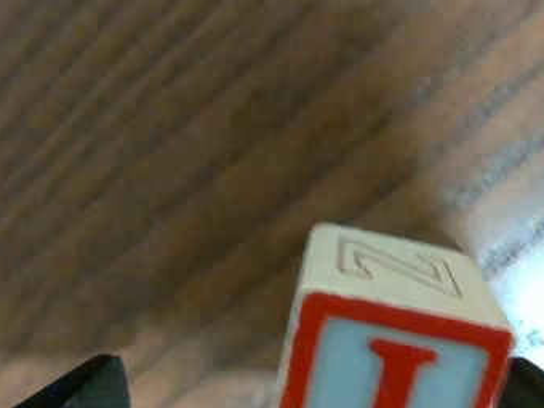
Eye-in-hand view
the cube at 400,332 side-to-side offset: 1.3 cm to the right
